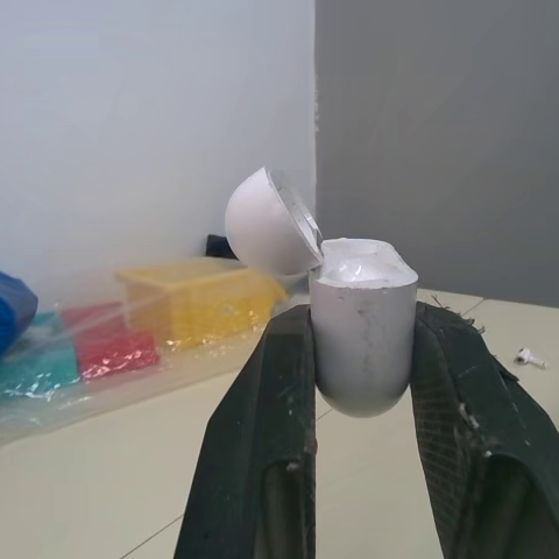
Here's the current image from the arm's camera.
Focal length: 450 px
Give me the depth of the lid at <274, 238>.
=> About 8.4 centimetres.
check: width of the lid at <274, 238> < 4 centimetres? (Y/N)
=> Y.
